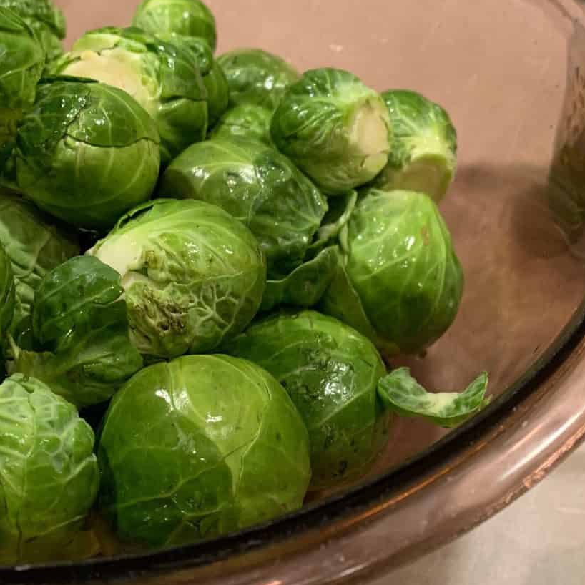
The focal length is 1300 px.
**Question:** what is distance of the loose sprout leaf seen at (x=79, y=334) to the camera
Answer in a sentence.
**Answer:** It's roughly 0.246 m from the lens.

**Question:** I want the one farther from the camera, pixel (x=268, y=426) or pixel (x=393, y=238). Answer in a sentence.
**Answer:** Pixel (x=393, y=238) lies farther out.

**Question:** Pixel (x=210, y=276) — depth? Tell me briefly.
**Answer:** Depth: 0.257 m.

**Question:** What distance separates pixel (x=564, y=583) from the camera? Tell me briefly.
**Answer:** Around 0.286 m.

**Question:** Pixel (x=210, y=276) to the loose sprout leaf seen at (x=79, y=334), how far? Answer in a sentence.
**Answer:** I'd say 0.029 m.

